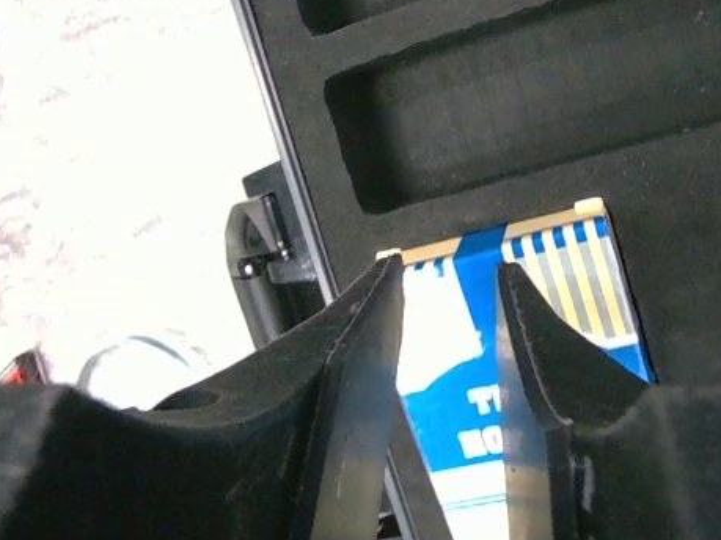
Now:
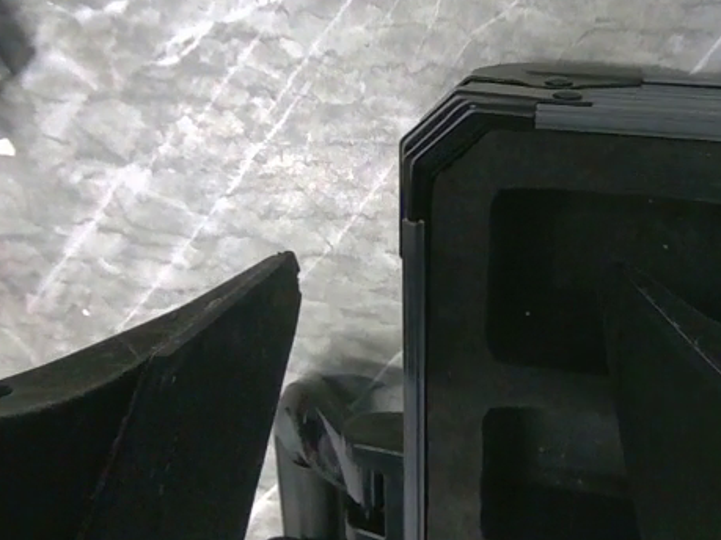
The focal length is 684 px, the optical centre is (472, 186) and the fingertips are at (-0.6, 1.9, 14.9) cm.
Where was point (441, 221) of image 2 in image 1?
out of view
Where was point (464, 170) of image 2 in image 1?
out of view
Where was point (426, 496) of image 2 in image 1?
[306, 185]
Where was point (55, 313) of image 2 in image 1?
[50, 255]
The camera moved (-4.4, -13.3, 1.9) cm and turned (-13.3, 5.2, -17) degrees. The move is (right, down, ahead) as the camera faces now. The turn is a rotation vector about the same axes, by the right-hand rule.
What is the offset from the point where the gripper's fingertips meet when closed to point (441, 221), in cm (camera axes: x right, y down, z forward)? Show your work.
In image 1: out of view, so can't triangulate
Depth ≈ 13.9 cm
Right of the camera = (x - centre x) * depth / focal length = (441 - 472) * 13.9 / 684 = -0.6 cm
Down from the camera = (y - centre y) * depth / focal length = (221 - 186) * 13.9 / 684 = 0.7 cm
Offset = (right, down, depth) - fingertips = (-0.6, 0.7, 13.9) - (-0.6, 1.9, 14.9) = (0.0, -1.2, -1.0) cm
Between the fingers? maybe
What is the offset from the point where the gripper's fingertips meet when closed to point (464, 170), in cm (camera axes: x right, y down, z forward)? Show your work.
In image 1: out of view, so can't triangulate
Depth ≈ 13.5 cm
Right of the camera = (x - centre x) * depth / focal length = (464 - 472) * 13.5 / 684 = -0.2 cm
Down from the camera = (y - centre y) * depth / focal length = (170 - 186) * 13.5 / 684 = -0.3 cm
Offset = (right, down, depth) - fingertips = (-0.2, -0.3, 13.5) - (-0.6, 1.9, 14.9) = (0.4, -2.2, -1.4) cm
Between the fingers? no
